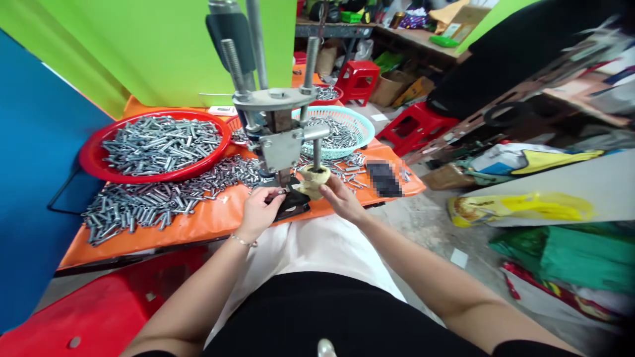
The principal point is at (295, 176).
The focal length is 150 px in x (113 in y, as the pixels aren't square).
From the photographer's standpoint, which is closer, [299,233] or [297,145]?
[297,145]

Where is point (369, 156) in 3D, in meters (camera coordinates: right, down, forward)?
(0.255, -0.093, 0.530)

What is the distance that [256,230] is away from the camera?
0.28 m

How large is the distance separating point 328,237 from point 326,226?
0.114 ft

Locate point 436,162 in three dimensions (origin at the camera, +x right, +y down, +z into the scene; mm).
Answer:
(1317, -188, 1436)

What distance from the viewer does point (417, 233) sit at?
1035 millimetres

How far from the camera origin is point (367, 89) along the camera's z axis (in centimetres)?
162.9

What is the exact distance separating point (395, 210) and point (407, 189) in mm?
809

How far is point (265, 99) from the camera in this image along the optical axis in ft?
0.43

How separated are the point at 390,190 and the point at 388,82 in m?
2.02

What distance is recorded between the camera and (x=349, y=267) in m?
0.34

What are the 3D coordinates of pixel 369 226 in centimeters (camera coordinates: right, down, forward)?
(13.9, 12.2, 28.7)

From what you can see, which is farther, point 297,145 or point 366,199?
point 366,199

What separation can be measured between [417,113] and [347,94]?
0.92 meters

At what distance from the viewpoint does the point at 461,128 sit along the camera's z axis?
350mm

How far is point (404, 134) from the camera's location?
1587 millimetres

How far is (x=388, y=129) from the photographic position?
1377 millimetres

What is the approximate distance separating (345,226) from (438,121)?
1.31 meters

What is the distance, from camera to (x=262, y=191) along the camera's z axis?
31.2 centimetres

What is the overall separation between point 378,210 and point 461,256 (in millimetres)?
631
